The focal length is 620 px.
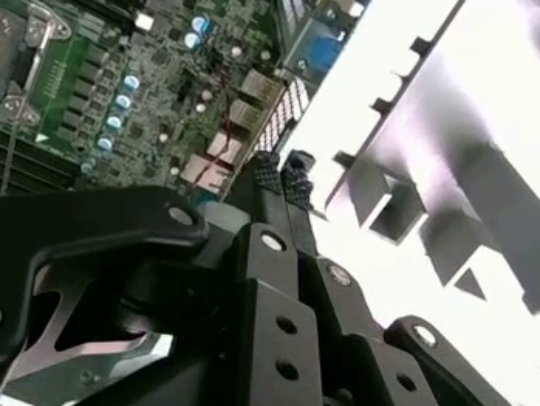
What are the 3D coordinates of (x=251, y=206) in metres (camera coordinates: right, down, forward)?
(-0.005, 0.001, 0.146)

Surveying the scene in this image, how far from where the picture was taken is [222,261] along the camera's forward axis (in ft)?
0.373

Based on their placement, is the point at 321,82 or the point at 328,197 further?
the point at 328,197

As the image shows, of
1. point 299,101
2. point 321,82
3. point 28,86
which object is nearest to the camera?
point 321,82

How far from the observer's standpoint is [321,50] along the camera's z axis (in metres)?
0.217

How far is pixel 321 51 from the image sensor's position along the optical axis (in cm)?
21.7

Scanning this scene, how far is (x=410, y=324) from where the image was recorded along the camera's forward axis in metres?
0.121

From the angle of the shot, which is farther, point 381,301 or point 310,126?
point 381,301

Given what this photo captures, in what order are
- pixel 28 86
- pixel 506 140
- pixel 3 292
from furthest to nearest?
1. pixel 506 140
2. pixel 28 86
3. pixel 3 292

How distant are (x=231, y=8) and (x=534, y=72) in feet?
0.581

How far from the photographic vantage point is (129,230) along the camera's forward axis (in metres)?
0.100

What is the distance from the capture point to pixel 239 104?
33.7cm

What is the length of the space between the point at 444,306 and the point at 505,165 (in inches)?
5.10

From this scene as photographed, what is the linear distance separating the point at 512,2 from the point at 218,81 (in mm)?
164

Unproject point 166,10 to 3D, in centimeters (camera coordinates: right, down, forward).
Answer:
(-5.5, -10.1, 32.6)

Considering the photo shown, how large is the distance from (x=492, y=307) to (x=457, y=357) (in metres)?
0.365

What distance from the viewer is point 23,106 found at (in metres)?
0.345

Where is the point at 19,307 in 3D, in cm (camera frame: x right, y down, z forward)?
(-3.1, 1.3, 7.4)

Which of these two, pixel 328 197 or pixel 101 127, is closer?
pixel 101 127

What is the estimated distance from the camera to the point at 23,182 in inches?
14.42

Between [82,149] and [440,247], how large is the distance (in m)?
0.236

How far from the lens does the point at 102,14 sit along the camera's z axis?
32.5 cm
